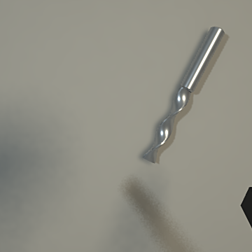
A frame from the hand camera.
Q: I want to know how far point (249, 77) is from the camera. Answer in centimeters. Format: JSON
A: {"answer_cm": 15.7}
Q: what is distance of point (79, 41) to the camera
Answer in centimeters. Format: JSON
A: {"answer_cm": 16.4}
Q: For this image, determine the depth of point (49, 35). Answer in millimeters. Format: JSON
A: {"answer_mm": 165}
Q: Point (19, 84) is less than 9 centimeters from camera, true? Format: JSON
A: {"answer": false}
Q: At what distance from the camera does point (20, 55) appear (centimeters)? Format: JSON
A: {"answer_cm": 16.7}
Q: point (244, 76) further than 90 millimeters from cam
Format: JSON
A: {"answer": true}
